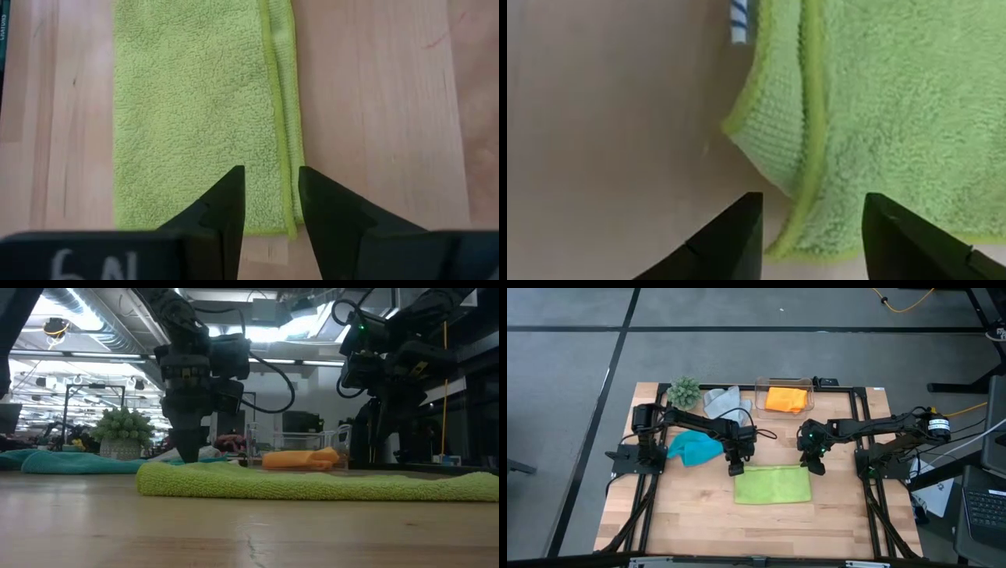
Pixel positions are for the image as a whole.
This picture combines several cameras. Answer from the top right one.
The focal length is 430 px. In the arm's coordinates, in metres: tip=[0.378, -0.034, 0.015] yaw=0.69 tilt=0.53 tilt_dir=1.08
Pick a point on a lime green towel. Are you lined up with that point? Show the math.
Lime green towel: at (930, 68)
Going straight down, the gripper lands at: (802, 205)
Error right in the image ≈ 0.051 m
Error up in the image ≈ 0.037 m
Image right, in the arm's axes = (cos(yaw), sin(yaw)) = (cos(0.69), sin(0.69)) = (0.771, 0.637)
Image up, in the arm's axes = (-sin(yaw), cos(yaw)) = (-0.637, 0.771)
Move = error right × image right + error up × image up = 0.051 × (0.771, 0.637) + 0.037 × (-0.637, 0.771) = (0.016, 0.061) m
Target = tip + move = (0.378, -0.034) + (0.016, 0.061) = (0.394, 0.027) m
Distance to move = √(0.016² + 0.061²) = 0.063 m
Lined up (within 0.02 m)? 0.063 ≥ 0.02, so no
